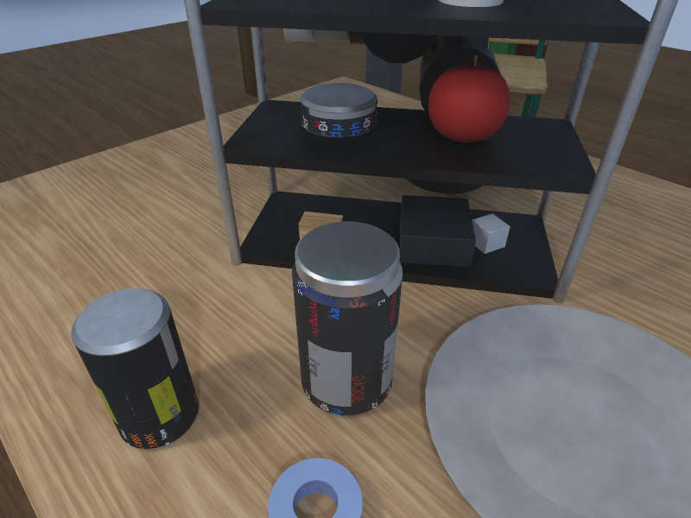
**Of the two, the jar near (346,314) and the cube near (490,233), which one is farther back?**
cube

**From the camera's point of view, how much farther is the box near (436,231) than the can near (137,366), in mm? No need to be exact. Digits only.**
216

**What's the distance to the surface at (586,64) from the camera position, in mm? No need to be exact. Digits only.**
523

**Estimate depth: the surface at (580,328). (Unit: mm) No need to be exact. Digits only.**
481

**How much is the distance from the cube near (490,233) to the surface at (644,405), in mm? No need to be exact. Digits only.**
230

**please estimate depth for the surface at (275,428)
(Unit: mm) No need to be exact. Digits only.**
410

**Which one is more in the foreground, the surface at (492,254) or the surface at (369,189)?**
surface at (492,254)

